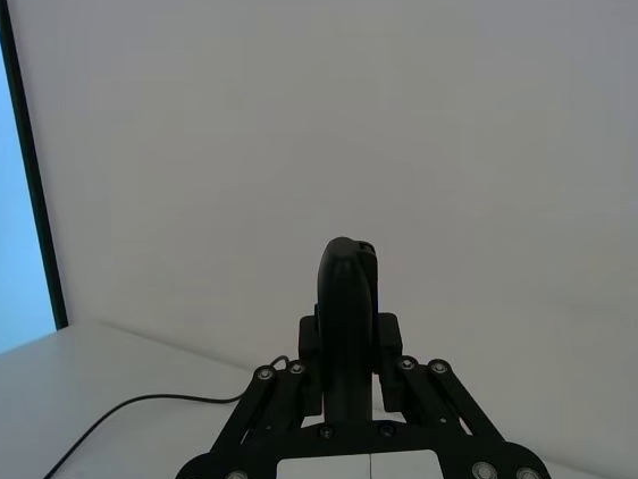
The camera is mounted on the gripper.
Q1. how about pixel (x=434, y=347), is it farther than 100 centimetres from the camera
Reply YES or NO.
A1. NO

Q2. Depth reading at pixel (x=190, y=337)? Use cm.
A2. ~70.9 centimetres

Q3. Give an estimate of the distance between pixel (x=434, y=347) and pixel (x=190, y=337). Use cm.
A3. ~39.5 centimetres

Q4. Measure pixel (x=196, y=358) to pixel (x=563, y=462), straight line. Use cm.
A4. ~49.0 centimetres

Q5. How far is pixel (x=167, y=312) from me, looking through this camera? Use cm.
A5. ~72.0 centimetres

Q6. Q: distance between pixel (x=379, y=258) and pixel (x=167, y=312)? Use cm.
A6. ~39.0 centimetres

